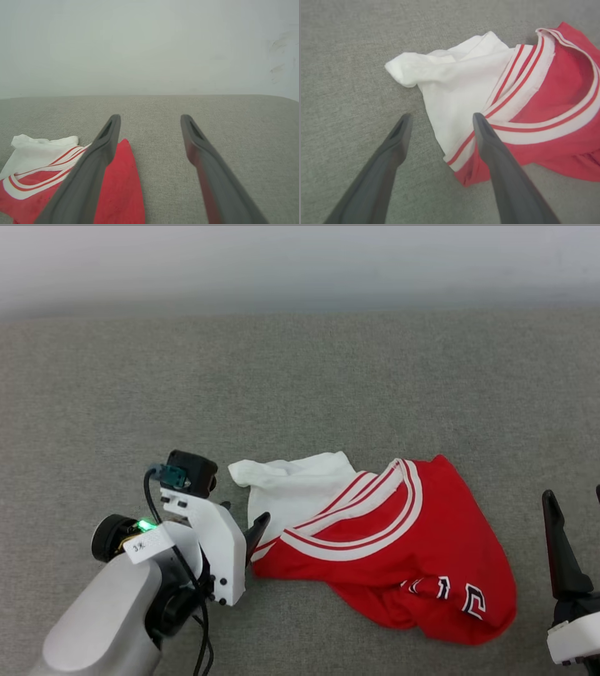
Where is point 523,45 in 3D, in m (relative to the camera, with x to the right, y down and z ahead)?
(0.084, -0.077, 0.174)

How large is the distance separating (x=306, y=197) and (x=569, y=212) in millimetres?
253

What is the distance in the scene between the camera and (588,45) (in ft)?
0.59

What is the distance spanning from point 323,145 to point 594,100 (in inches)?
9.51

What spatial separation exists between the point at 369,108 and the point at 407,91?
37 mm

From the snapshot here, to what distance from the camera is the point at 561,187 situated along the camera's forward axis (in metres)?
0.17

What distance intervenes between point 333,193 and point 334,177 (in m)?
0.01

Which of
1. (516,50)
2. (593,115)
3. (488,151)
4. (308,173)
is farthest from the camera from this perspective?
(516,50)

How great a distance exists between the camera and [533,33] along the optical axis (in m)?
0.21

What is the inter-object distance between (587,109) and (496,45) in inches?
4.32

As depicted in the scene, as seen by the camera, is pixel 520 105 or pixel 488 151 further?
pixel 520 105

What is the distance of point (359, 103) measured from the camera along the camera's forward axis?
134mm

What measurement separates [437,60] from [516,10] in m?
0.17

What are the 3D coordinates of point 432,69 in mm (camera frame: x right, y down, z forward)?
(-16, -37, 131)

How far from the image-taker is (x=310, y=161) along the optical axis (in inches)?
4.55

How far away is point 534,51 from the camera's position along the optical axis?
0.566ft

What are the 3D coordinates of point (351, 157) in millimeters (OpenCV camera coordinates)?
(-81, 37, 123)

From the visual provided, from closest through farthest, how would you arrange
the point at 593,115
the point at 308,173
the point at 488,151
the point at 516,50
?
1. the point at 488,151
2. the point at 308,173
3. the point at 593,115
4. the point at 516,50

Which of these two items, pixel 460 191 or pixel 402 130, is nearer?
pixel 402 130

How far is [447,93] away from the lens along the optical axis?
147 mm

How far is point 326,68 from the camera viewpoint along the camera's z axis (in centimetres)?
13.7

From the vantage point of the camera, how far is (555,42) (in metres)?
0.18
